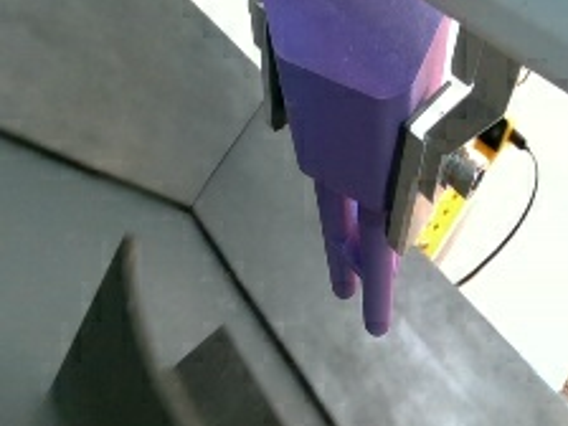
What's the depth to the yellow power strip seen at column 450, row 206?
54 cm
